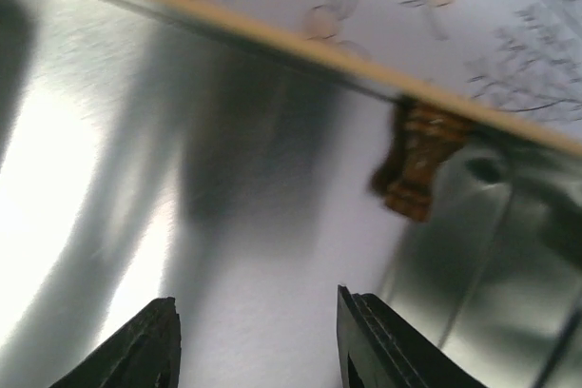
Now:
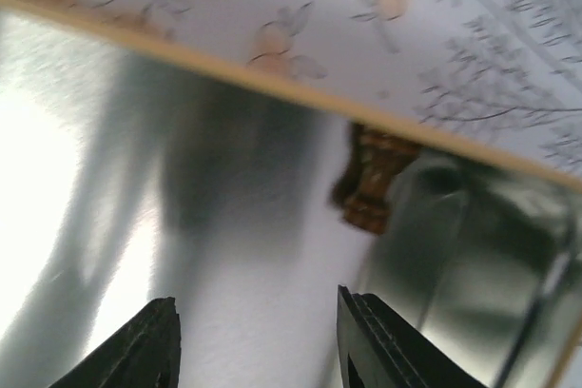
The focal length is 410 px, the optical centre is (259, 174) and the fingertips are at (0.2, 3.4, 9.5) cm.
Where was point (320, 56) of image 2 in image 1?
[366, 42]
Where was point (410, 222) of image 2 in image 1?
[448, 213]
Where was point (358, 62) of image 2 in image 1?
[405, 48]
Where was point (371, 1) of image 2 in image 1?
out of view
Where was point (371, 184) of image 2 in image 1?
[415, 171]
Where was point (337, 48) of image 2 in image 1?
[384, 33]
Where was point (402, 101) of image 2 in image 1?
[448, 89]
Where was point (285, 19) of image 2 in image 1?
[334, 3]
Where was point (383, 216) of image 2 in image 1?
[425, 204]
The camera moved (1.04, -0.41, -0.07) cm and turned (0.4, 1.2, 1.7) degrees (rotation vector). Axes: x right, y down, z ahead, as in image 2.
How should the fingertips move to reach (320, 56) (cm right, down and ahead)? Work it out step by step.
In image 1: (366, 42)
Lens distortion: small
Corrected for the turn = (366, 42) rotated by (-0.4, -1.2, -1.7) degrees = (353, 43)
Parallax in x = 353 - 320 = 33 px
Pixels from centre = 353 - 259 = 94 px
Depth = (focal length * move right - pixels from centre * move ahead) / parallax = (410 * 1.04 - 94 * (-0.07)) / 33 = (426.4 - (-6.58)) / 33 = 432.98 / 33 = 13.1 cm
Right of the camera = (x - centre x) * depth / focal length = (320 - 259) * 13.1 / 410 = 1.9 cm
Down from the camera = (y - centre y) * depth / focal length = (56 - 174) * 13.1 / 410 = -3.8 cm
From the fingertips = (right, down, depth) - fingertips = (1.9, -3.8, 13.1) - (0.2, 3.4, 9.5) = (1.7, -7.2, 3.6) cm
If I closed now, would that point be between the fingertips? no
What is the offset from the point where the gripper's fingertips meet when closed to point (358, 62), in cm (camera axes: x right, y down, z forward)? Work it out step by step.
In image 1: (405, 48)
Lens distortion: small
Corrected for the turn = (405, 48) rotated by (-0.4, -1.2, -1.7) degrees = (391, 48)
Parallax in x = 391 - 358 = 33 px
Pixels from centre = 391 - 259 = 132 px
Depth = (focal length * move right - pixels from centre * move ahead) / parallax = (410 * 1.04 - 132 * (-0.07)) / 33 = (426.4 - (-9.24)) / 33 = 435.64 / 33 = 13.2 cm
Right of the camera = (x - centre x) * depth / focal length = (358 - 259) * 13.2 / 410 = 3.2 cm
Down from the camera = (y - centre y) * depth / focal length = (62 - 174) * 13.2 / 410 = -3.6 cm
From the fingertips = (right, down, depth) - fingertips = (3.2, -3.6, 13.2) - (0.2, 3.4, 9.5) = (3.0, -7.0, 3.7) cm
If I closed now, would that point be between the fingertips? no
